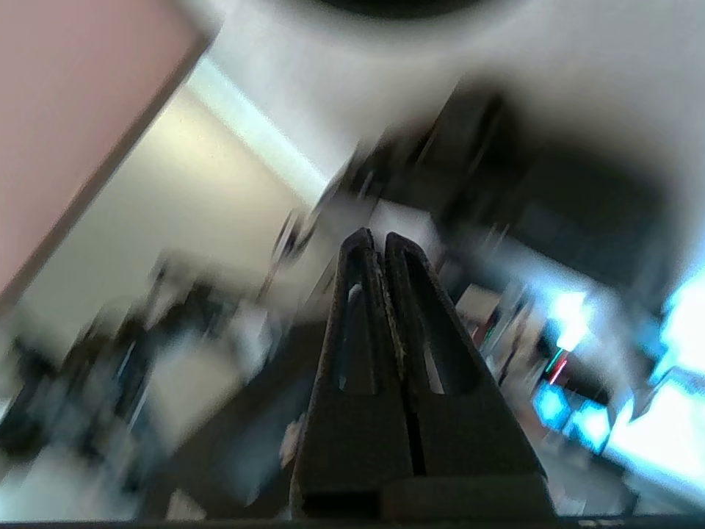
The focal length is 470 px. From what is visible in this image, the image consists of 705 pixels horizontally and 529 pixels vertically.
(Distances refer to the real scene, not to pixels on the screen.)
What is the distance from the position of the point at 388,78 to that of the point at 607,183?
0.36 meters

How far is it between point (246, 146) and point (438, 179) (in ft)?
2.62

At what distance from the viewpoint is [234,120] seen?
113.8cm

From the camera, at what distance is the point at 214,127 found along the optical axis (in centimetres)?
121.6

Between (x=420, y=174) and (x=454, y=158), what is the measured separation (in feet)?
0.16

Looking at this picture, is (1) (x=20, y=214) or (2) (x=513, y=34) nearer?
(2) (x=513, y=34)

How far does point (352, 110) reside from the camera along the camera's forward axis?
0.87 meters

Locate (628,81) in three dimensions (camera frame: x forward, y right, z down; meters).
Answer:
(0.539, 0.314, -0.208)

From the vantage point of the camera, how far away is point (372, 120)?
86.2cm

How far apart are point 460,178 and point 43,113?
0.63 m

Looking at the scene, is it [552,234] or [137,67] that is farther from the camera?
[137,67]

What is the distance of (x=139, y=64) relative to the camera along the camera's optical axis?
2.557 ft

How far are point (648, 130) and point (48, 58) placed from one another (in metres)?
0.84

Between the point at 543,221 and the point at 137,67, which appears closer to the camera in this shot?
the point at 543,221

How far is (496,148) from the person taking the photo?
2.082 feet

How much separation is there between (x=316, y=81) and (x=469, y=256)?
463 millimetres

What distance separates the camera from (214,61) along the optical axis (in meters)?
0.93

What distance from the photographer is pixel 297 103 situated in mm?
943

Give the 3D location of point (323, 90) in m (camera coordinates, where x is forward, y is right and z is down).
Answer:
(0.858, -0.055, -0.316)

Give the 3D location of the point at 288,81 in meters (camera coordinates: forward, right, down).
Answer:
(0.885, -0.122, -0.344)

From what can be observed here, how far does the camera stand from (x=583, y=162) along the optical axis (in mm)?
645
